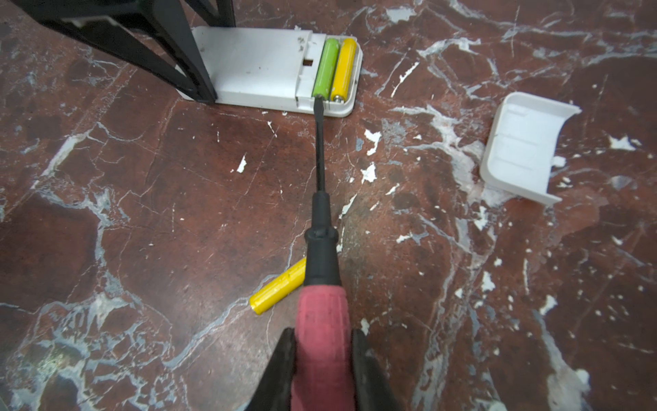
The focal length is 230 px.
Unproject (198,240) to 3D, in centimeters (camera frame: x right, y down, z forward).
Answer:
(-7.5, 1.9, 14.3)

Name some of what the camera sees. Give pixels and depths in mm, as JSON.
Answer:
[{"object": "white remote", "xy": [256, 67], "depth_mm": 152}, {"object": "curved white cover", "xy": [522, 145], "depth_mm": 135}, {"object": "loose yellow battery", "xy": [277, 286], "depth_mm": 121}]

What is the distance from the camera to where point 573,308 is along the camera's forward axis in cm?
11.3

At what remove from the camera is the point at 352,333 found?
0.087 metres

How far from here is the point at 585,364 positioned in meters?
0.107

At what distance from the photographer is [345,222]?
0.448 ft

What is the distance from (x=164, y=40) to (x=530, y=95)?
194mm

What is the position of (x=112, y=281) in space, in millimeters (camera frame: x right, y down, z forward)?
(-127, 43, 142)

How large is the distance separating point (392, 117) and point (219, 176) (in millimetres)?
120

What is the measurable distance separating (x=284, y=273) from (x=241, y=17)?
0.648 ft

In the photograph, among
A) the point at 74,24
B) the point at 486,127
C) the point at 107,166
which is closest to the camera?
the point at 74,24

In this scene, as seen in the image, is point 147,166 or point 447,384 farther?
point 147,166

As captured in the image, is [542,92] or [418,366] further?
[542,92]

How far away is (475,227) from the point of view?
12.8 cm

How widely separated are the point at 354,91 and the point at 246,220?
105 mm

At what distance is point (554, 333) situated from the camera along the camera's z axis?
111 millimetres

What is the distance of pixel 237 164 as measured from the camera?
0.508ft

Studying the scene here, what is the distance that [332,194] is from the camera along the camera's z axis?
5.59 inches
